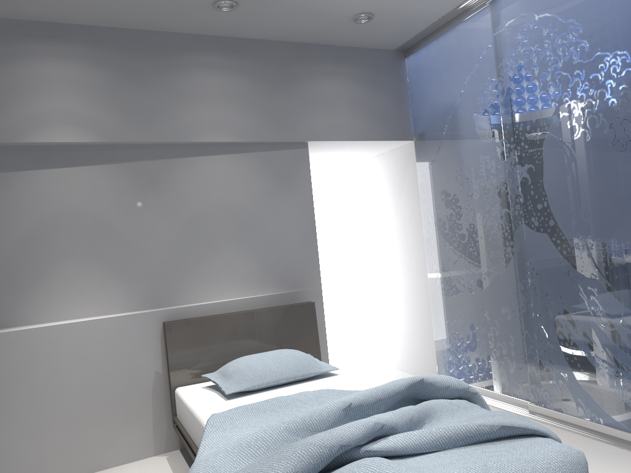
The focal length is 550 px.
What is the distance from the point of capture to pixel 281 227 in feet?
13.1

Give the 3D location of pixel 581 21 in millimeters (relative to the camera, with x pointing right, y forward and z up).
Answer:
(1428, 2934, 1153)

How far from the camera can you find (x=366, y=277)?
5.44 m

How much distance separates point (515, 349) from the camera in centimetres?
362

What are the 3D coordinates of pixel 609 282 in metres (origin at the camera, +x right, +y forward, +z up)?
(1.56, 2.91, -0.24)

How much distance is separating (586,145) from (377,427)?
6.62 ft

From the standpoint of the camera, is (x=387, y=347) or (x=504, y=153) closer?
(x=504, y=153)

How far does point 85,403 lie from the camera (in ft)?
10.6

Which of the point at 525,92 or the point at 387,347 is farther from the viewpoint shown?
the point at 387,347

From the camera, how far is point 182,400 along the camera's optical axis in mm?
3120

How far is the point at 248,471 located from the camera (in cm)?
166

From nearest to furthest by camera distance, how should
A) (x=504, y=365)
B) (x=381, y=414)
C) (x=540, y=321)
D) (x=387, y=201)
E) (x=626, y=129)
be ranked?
(x=381, y=414) < (x=626, y=129) < (x=540, y=321) < (x=504, y=365) < (x=387, y=201)

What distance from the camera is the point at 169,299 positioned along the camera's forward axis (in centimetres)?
366

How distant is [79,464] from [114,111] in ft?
7.11

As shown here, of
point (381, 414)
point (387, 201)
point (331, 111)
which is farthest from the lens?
point (387, 201)

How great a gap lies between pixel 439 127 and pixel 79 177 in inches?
102

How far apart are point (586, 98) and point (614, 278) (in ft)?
3.19

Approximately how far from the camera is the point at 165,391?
3475 millimetres

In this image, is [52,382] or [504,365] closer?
[52,382]

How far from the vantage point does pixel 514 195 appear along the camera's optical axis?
348cm

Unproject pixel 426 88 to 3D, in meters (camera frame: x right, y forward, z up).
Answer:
(0.87, 4.27, 1.15)

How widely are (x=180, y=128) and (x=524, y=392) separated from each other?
113 inches

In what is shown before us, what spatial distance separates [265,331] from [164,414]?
2.69ft
